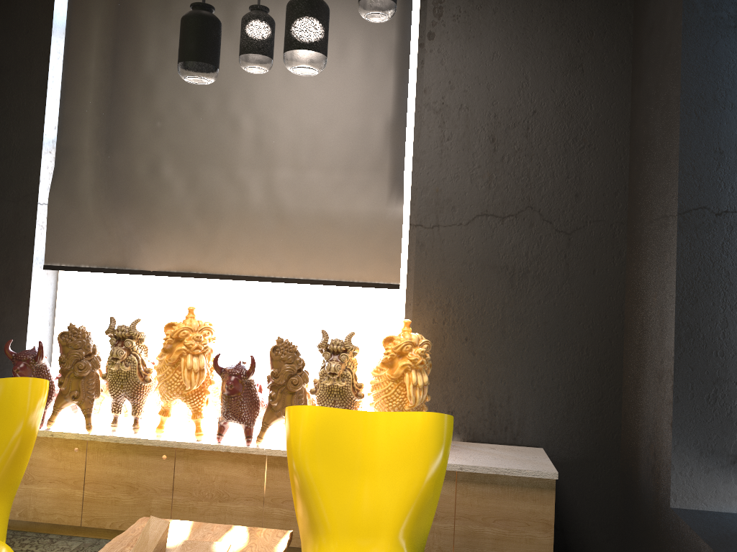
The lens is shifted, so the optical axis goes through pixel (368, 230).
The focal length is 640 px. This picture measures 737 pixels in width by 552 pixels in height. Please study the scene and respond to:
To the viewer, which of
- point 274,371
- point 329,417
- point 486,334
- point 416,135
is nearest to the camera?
point 329,417

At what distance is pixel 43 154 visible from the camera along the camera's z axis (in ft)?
12.9

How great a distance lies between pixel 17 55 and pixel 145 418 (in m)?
2.39

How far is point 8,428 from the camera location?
101 inches

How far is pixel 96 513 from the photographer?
10.3 feet

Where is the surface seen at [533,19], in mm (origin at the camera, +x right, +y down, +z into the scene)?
(902, -1149, 3476)

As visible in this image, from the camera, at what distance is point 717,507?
102 inches

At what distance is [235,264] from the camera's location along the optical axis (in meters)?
3.77

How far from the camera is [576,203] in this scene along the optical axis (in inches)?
134

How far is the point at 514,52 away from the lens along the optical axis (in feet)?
11.4

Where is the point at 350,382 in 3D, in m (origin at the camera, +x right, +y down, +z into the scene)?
(-0.09, 0.73, 3.05)

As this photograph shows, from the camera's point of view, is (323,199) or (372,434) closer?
(372,434)

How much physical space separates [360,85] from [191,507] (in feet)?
8.03

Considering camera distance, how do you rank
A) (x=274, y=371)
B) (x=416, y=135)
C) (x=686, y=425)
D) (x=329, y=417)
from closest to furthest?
1. (x=329, y=417)
2. (x=686, y=425)
3. (x=274, y=371)
4. (x=416, y=135)

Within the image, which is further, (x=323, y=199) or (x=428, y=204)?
(x=323, y=199)

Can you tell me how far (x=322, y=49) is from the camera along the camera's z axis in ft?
5.73

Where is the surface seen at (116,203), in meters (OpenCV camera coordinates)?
(-1.52, -0.16, 3.85)

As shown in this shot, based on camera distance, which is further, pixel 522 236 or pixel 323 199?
pixel 323 199

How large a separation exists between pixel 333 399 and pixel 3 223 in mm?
2406

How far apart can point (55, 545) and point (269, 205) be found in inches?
79.9

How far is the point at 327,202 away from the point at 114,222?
1.31 m

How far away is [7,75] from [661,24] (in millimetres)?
3767

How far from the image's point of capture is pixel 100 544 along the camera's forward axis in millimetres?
3091
